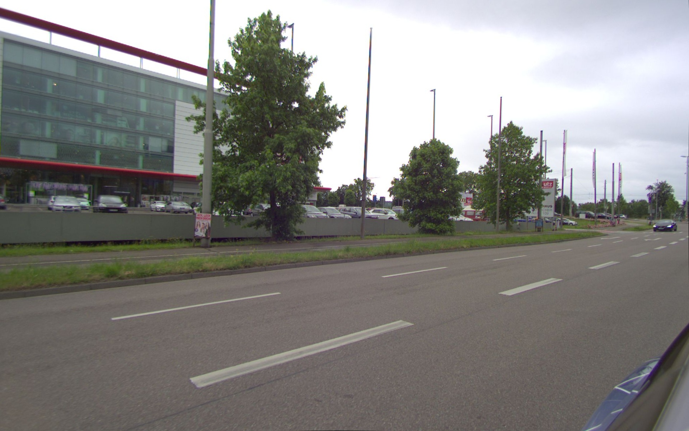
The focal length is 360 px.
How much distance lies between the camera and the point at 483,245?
18.0 metres

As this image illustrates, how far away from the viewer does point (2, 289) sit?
655 centimetres

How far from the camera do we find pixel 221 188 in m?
17.0

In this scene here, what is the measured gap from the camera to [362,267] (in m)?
10.6

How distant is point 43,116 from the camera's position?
5593 centimetres

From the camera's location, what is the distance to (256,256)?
10.6 m

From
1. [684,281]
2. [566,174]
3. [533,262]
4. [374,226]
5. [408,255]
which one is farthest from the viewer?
[566,174]

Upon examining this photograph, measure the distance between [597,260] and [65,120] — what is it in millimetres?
71780

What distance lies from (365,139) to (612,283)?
1363 centimetres

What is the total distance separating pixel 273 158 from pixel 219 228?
24.0ft

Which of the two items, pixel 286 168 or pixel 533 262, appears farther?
pixel 286 168

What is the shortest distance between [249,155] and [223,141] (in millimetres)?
1481

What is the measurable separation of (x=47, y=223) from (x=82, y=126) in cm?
5487

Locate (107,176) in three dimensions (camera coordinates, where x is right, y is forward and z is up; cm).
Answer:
(-4023, 6161, 573)

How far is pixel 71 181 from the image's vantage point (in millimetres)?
58312

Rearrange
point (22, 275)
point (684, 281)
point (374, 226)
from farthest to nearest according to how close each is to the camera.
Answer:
point (374, 226)
point (684, 281)
point (22, 275)

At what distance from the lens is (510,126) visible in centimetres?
3325

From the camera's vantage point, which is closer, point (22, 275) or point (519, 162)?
point (22, 275)

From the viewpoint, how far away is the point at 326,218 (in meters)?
26.1

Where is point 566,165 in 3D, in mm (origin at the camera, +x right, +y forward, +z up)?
(25710, 40333, 4957)

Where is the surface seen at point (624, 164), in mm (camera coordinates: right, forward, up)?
(49462, 61953, 7833)

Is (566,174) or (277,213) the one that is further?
(566,174)

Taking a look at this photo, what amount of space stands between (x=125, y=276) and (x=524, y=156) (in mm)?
34360
